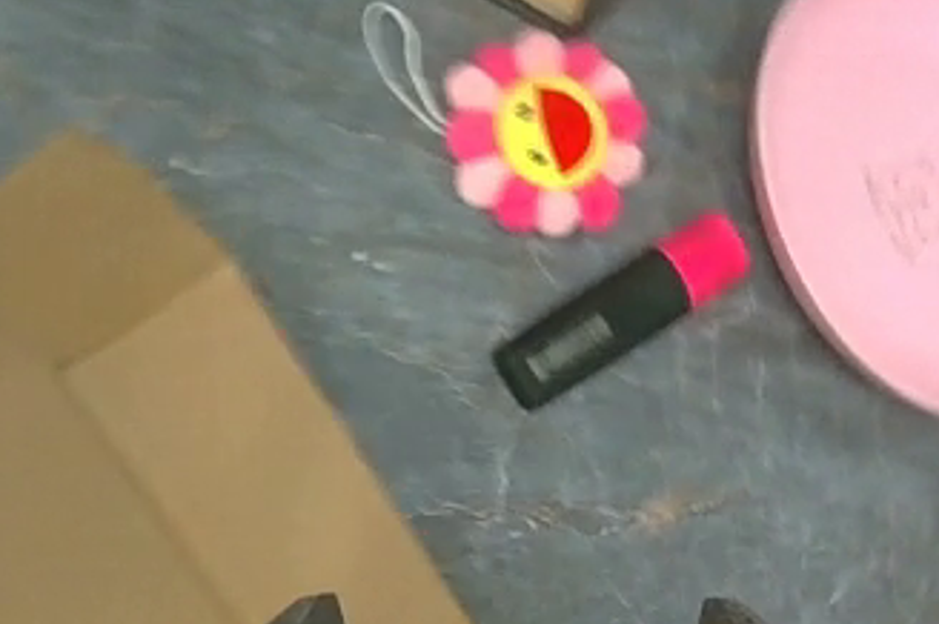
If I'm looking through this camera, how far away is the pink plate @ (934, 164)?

46.7 centimetres

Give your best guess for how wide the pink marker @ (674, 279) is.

2.5 centimetres

